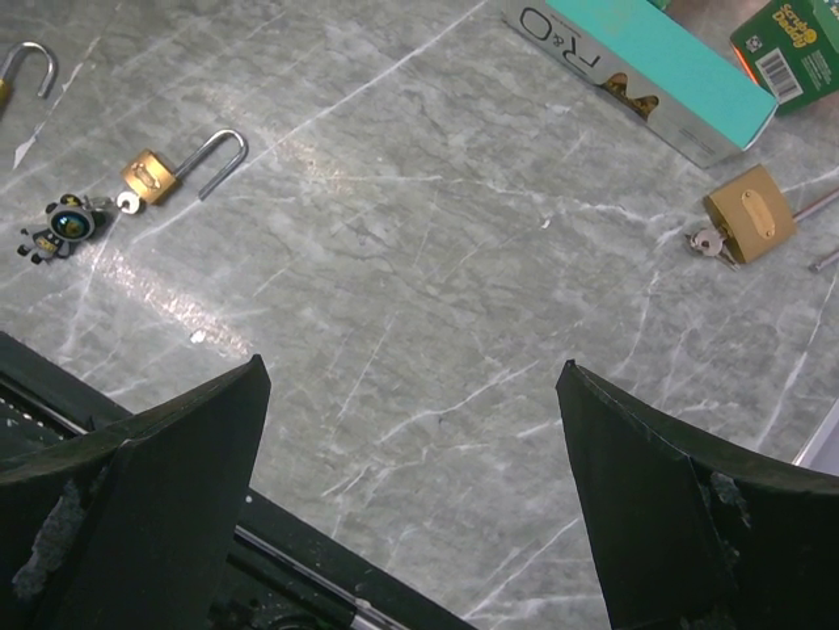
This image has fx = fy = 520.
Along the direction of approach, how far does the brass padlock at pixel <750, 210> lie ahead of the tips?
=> 210 millimeters.
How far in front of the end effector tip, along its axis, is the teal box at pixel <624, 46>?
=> 258 millimeters.
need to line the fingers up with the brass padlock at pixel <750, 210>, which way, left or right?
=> Right.
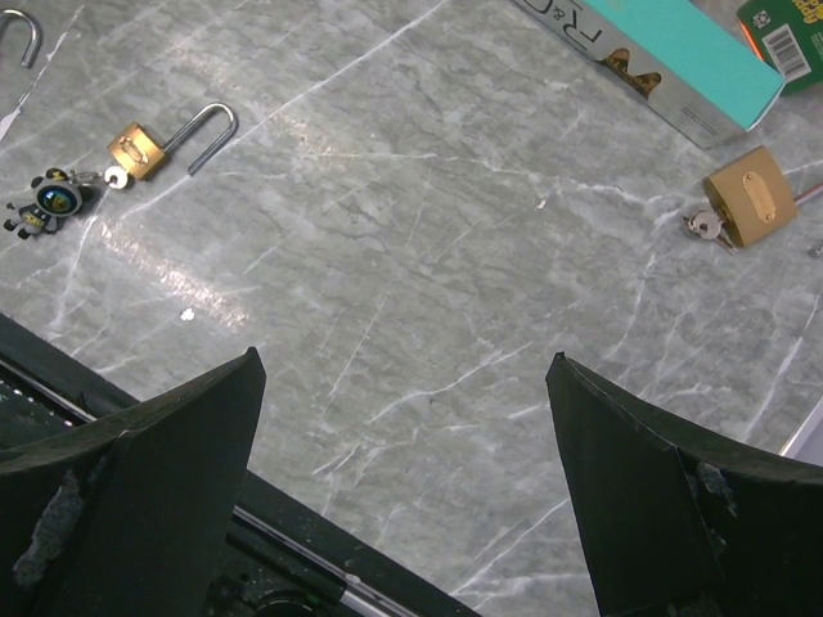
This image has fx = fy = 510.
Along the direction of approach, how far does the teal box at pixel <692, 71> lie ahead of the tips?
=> 231 millimeters.
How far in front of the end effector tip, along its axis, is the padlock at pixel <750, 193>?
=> 205 millimeters.
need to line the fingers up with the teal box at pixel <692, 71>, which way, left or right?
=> Right.
